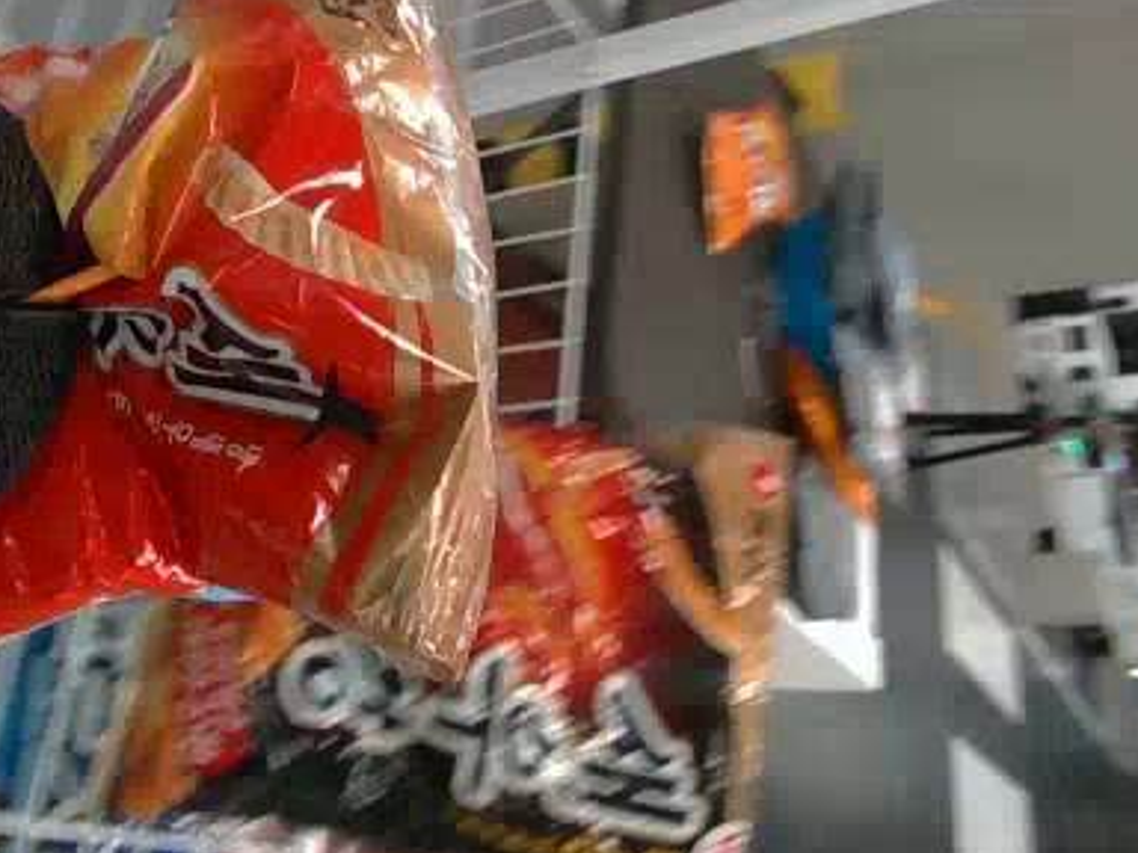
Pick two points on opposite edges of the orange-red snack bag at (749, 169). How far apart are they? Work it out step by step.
Physical span ≈ 16.5 cm
Opposite edges: (749, 108), (749, 235)
Span in the image = 235 - 108 = 127 px
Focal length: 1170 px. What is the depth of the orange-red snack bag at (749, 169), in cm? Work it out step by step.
Distance = focal length · physical span / span in the image = 1170 · 16.5 / 127 = 152.0 cm
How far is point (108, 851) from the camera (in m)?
0.42
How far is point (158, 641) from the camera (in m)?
0.39
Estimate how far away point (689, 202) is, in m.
1.37
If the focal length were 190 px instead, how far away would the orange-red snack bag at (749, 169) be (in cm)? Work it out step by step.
Distance = focal length · physical span / span in the image = 190 · 16.5 / 127 = 24.7 cm
